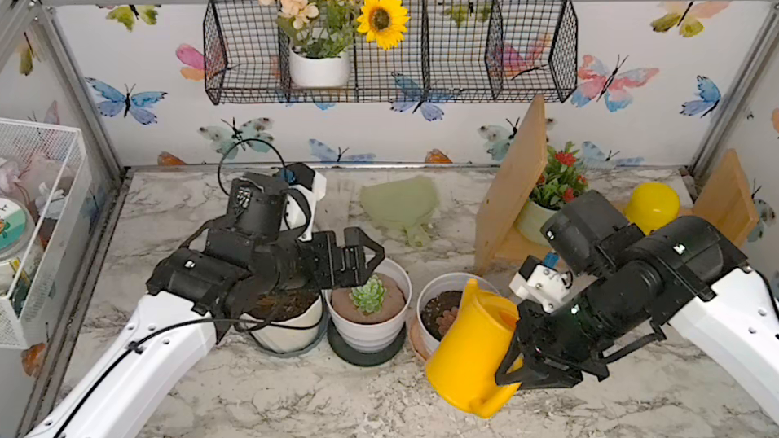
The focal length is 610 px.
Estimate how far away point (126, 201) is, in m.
1.19
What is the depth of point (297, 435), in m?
0.90
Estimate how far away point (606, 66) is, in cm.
109.8
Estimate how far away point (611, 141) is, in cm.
122.3
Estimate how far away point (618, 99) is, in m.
1.15
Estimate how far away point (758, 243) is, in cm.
109.7
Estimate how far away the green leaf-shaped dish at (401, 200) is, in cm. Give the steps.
Endpoints: (366, 183), (436, 218)
Actual size ≈ 15.2 cm
Size in the image = √((436 - 366)² + (218 - 183)²) = 78 px
Distance = focal length × actual size / size in the image = 610 × 15.2 / 78 = 118.9 cm
